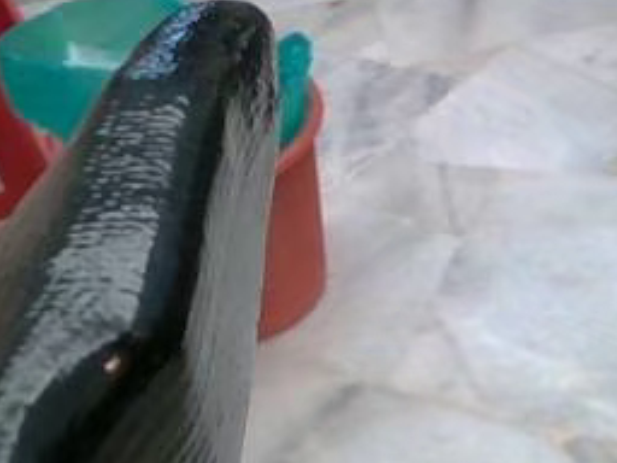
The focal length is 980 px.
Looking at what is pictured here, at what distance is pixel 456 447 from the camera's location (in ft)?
3.246

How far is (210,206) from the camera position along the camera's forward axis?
0.208 feet

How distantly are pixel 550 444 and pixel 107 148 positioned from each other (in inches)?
37.92

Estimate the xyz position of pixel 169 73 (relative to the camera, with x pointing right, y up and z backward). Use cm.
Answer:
(-1.0, 1.2, -7.1)

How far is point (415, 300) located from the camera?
1.136 metres

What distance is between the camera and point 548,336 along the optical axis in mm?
1065

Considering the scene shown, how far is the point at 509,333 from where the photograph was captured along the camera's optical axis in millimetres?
1078

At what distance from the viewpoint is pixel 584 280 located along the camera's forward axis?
1110 millimetres

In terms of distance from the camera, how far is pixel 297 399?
3.502ft

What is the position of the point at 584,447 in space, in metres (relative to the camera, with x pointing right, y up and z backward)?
(0.268, -0.207, -0.962)

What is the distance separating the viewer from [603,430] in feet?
3.183

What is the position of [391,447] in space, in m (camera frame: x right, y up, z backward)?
(0.084, -0.212, -1.003)

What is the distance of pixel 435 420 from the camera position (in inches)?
40.01
